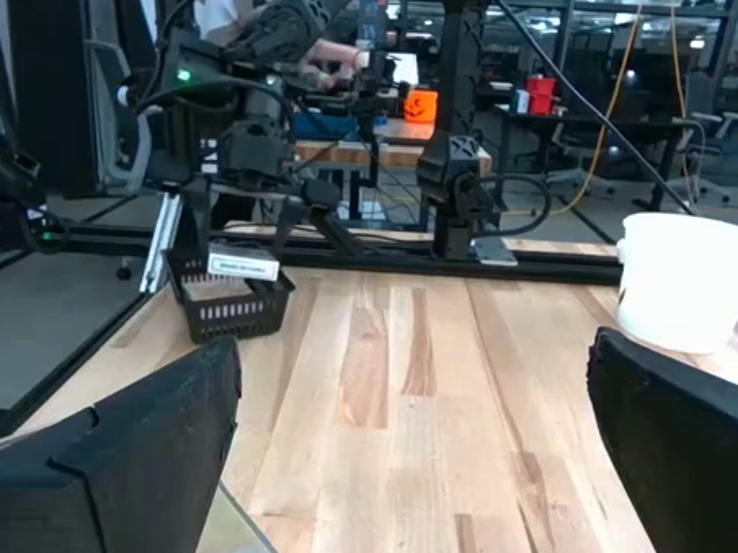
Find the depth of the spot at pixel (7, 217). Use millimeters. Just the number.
724

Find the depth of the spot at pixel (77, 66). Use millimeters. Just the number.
3295

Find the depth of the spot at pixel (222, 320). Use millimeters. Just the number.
514

